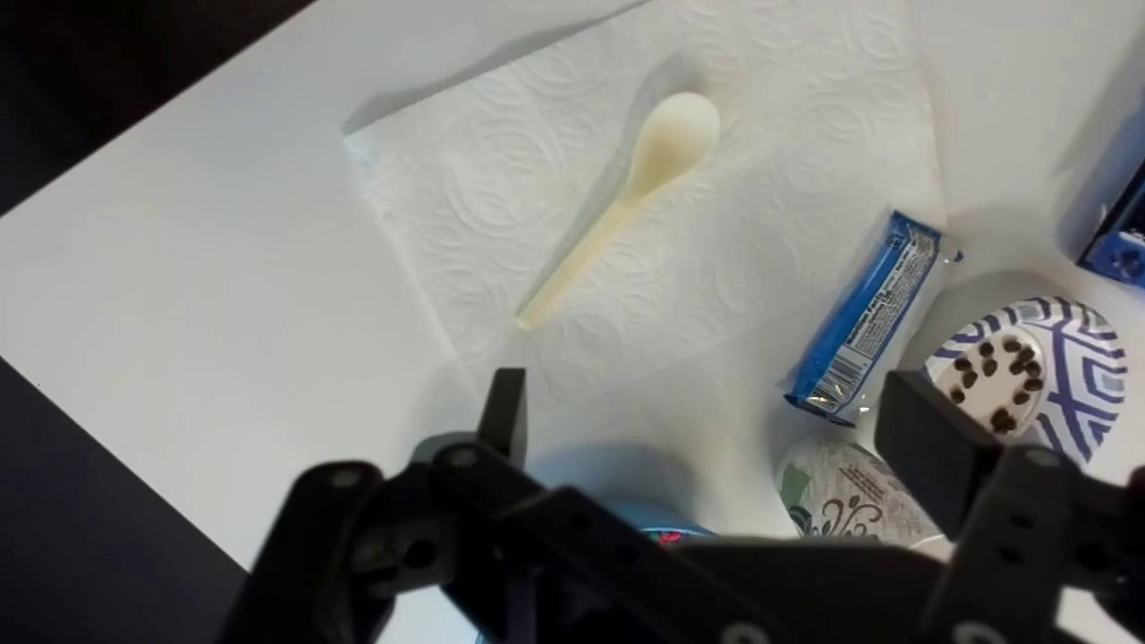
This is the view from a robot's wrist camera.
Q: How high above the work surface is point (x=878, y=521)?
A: Measured up from the work surface, point (x=878, y=521) is at 90 mm.
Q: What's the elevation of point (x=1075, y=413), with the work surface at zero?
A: Relative to the work surface, the height of point (x=1075, y=413) is 22 mm.
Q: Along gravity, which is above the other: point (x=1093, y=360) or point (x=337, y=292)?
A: The one that's higher is point (x=1093, y=360).
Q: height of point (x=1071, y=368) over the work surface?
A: Relative to the work surface, the height of point (x=1071, y=368) is 15 mm.
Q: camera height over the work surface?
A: The lens's height over the work surface is 326 mm.
